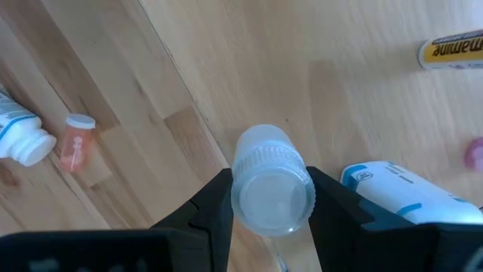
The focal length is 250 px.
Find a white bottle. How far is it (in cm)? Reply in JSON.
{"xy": [27, 143], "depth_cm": 24.9}
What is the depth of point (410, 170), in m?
0.16
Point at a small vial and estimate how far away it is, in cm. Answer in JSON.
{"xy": [81, 123], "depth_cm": 26.0}
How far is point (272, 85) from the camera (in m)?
0.14
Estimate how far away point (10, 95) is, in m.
0.27
